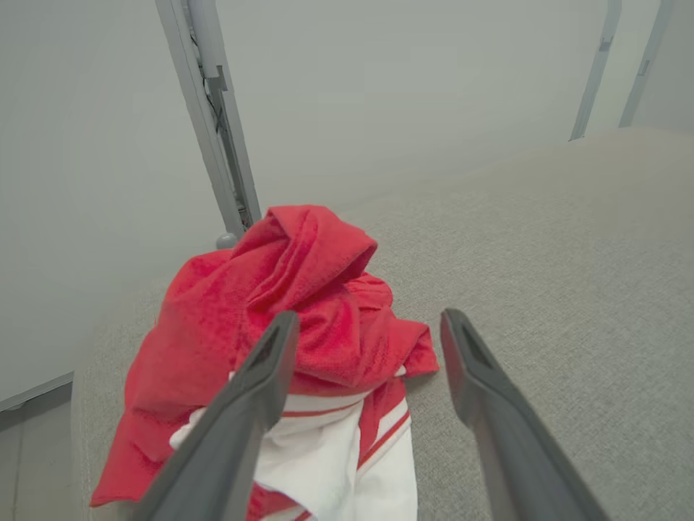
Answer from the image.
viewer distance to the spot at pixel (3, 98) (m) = 0.445
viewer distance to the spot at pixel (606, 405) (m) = 0.185
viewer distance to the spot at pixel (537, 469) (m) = 0.057
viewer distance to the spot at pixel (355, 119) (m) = 0.695
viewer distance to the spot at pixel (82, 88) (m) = 0.480
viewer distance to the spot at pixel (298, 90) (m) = 0.621
